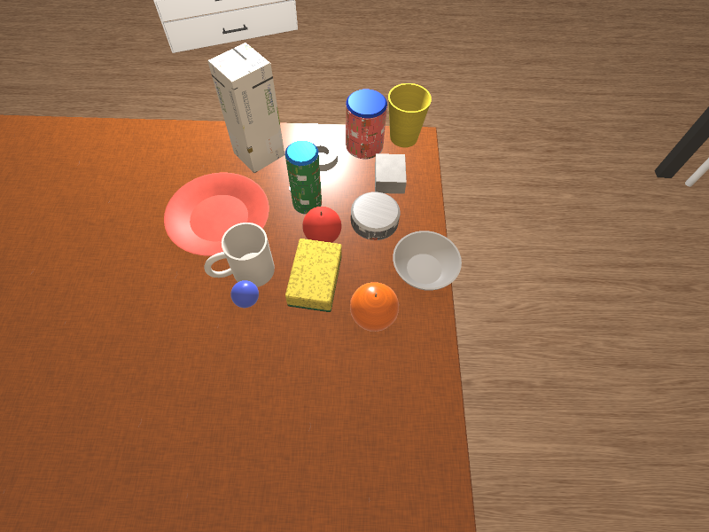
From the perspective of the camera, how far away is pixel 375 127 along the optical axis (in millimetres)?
830

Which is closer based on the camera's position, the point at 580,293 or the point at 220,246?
the point at 220,246

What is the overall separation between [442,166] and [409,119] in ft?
3.510

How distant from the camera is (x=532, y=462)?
4.307 feet

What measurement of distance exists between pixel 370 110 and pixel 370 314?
0.371 meters

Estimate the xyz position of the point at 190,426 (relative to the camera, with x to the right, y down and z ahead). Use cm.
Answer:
(-22.7, 22.2, 64.3)

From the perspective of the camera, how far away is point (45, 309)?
72.8cm

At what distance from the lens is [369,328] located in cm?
68.4

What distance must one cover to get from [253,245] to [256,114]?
22.1cm

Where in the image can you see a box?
(248, 105)

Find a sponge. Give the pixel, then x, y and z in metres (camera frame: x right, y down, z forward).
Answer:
(314, 275), at (-0.063, 0.015, 0.727)

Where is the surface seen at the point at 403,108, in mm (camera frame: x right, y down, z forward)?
(96, -308, 906)

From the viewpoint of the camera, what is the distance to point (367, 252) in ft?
2.599

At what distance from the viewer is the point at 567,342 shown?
4.914ft

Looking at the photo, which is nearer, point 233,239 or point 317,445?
point 317,445

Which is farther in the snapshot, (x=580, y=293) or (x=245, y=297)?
(x=580, y=293)

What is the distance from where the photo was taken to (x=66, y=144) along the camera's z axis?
905mm

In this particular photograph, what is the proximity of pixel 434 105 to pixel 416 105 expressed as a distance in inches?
49.12

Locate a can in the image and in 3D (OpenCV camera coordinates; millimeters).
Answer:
(375, 215), at (35, -85, 788)

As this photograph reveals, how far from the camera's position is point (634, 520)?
124.4cm

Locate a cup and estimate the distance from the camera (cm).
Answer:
(407, 121), 84.8 cm
